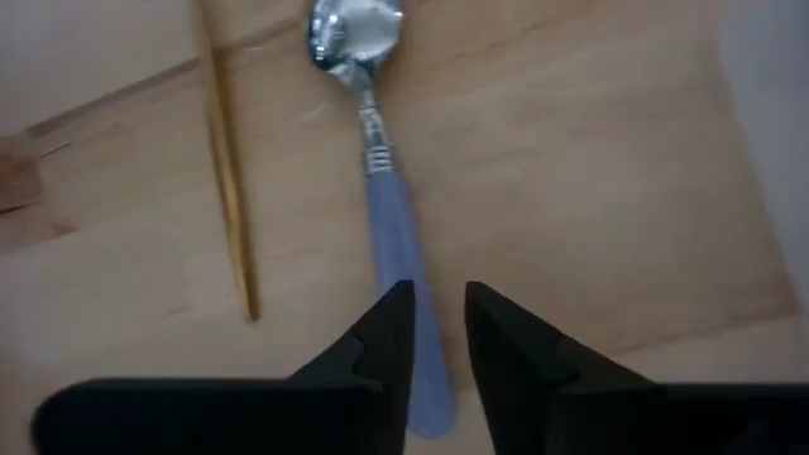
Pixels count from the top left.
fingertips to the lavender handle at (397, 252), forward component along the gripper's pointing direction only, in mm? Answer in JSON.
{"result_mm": 26}
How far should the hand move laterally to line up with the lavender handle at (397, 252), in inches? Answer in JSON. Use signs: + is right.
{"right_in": -0.5}
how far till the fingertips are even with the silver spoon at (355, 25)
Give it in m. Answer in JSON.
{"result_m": 0.052}
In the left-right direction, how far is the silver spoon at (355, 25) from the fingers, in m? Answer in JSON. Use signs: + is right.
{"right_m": -0.027}
